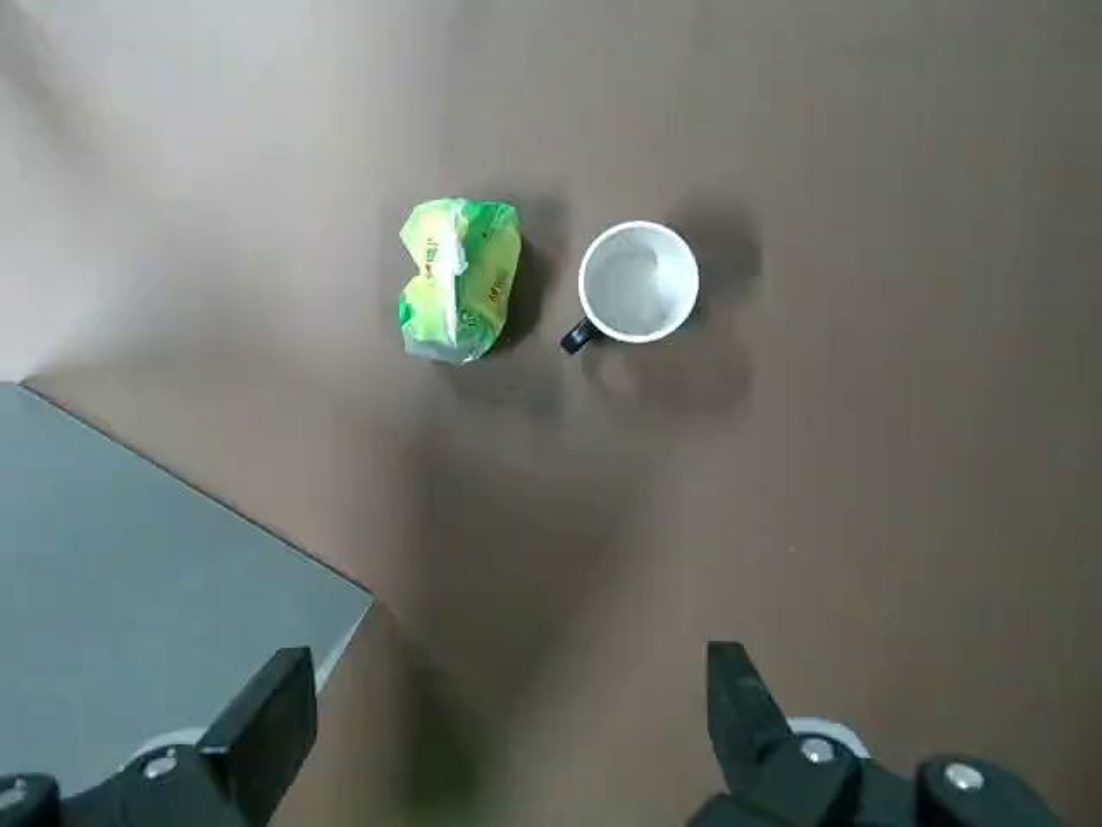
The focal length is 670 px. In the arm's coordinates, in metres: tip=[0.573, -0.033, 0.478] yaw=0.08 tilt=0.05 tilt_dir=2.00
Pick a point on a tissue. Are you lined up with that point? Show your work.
Tissue: at (458, 278)
Going straight down, the gripper lands at: (555, 441)
Offset right in the image ≈ -0.075 m
Offset up in the image ≈ 0.140 m
Image right, in the arm's axes = (cos(yaw), sin(yaw)) = (cos(0.08), sin(0.08)) = (0.997, 0.080)
Image up, in the arm's axes = (-sin(yaw), cos(yaw)) = (-0.080, 0.997)
Move = offset right * image right + offset up * image up = -0.075 * (0.997, 0.080) + 0.140 * (-0.080, 0.997) = (-0.086, 0.134) m
New position = tip + move = (0.573, -0.033) + (-0.086, 0.134) = (0.487, 0.101) m
Length of the move = sqrt((-0.086)^2 + 0.134^2) = 0.159 m
Lined up (within 0.02 m)? 0.159 >= 0.02, so no
